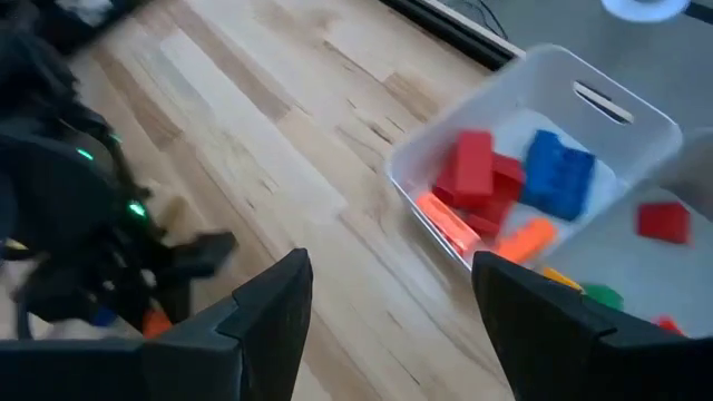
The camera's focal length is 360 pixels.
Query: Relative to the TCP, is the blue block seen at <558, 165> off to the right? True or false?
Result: True
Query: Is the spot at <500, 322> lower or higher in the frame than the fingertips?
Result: Lower
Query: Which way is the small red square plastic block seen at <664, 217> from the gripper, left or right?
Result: right
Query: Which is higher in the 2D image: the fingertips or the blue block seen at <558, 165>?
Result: The blue block seen at <558, 165>
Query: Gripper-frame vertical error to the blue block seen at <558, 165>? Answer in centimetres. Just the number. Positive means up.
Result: -2.8
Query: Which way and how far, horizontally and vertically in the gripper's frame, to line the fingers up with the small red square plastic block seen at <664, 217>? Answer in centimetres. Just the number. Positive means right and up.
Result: (25.0, -6.5)
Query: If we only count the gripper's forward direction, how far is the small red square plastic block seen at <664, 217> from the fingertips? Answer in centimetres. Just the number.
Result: 18.8
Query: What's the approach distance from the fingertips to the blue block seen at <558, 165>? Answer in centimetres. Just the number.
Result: 22.2
